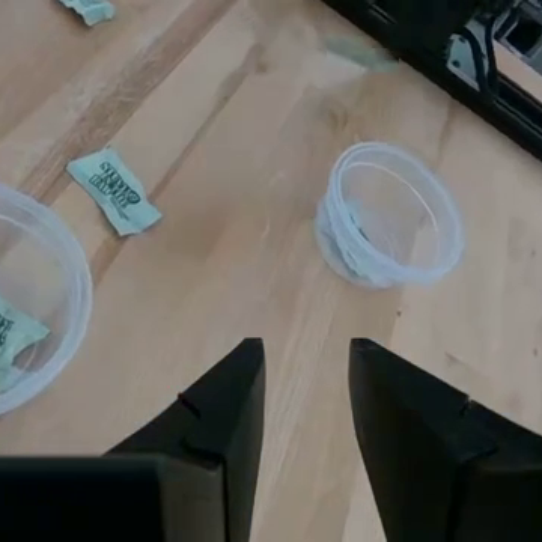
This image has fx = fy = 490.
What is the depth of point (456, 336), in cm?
37.3
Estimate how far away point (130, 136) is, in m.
0.328
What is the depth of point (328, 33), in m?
0.484
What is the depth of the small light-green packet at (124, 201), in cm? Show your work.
Actual size: about 5.9 cm
Edge pixels: (87, 156), (146, 228)
Size in the image = sqrt((146 - 87)^2 + (228 - 156)^2) = 93 px
Distance from the camera = focal length * actual size / size in the image = 490 * 5.9 / 93 = 31.1 cm
